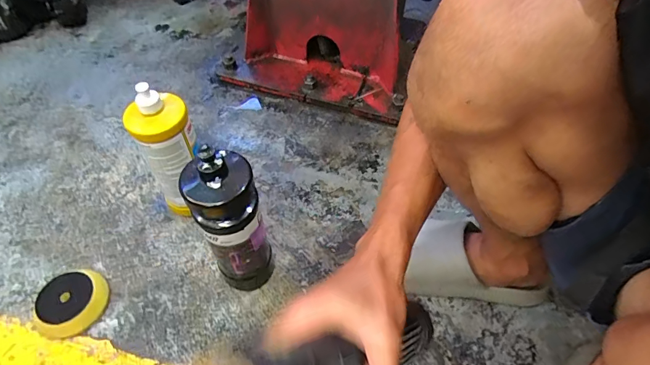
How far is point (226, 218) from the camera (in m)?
0.485
